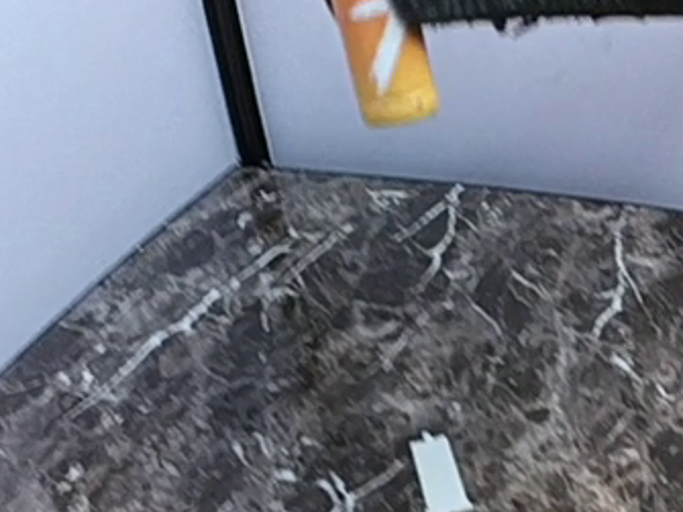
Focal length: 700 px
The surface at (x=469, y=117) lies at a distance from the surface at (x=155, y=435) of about 48 cm.
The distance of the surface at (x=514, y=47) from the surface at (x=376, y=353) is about 37 cm.
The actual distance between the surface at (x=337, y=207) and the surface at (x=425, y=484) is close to 38 cm.
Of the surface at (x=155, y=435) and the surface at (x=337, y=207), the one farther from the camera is the surface at (x=337, y=207).
